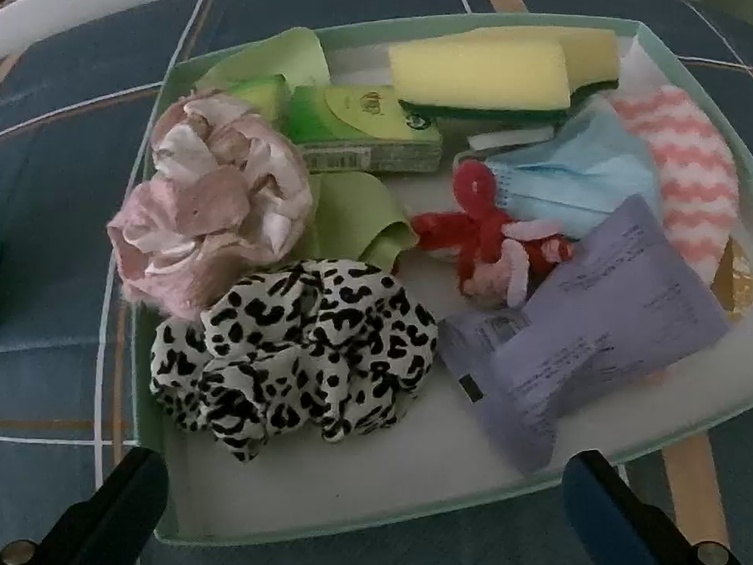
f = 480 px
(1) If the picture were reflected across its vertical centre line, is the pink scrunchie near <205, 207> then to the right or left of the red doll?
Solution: right
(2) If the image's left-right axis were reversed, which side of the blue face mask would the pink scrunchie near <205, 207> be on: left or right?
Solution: right
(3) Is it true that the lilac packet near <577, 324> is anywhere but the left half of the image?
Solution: yes
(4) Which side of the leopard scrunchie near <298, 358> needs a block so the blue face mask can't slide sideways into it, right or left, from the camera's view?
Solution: right
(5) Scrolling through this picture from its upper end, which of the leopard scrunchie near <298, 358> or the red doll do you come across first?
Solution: the red doll
